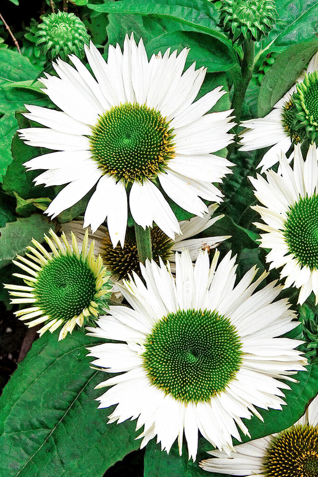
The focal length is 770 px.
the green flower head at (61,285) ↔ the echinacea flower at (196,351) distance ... 5.9 cm
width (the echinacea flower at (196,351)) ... 8.3 cm
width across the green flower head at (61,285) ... 3.8 cm
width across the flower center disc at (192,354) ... 3.7 cm
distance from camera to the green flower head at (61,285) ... 29.3 cm
